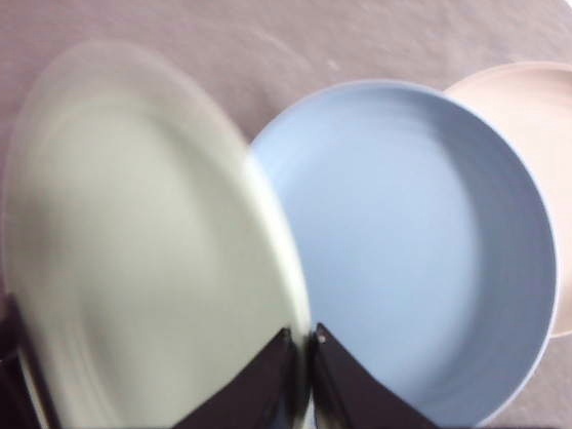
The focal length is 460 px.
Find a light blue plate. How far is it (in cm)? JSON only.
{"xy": [416, 215], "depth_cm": 25.5}
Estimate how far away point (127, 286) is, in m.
0.17
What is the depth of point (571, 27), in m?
0.76
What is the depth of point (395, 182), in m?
0.26
